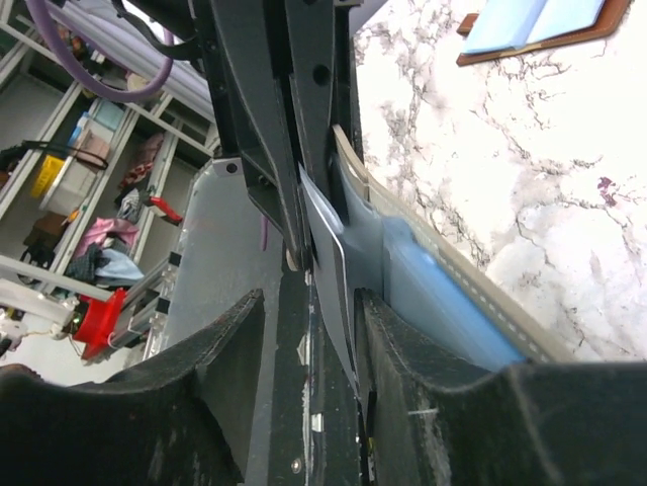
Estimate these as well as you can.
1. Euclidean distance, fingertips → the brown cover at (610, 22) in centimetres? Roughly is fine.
Right now, the brown cover at (610, 22) is 34 cm from the gripper tips.
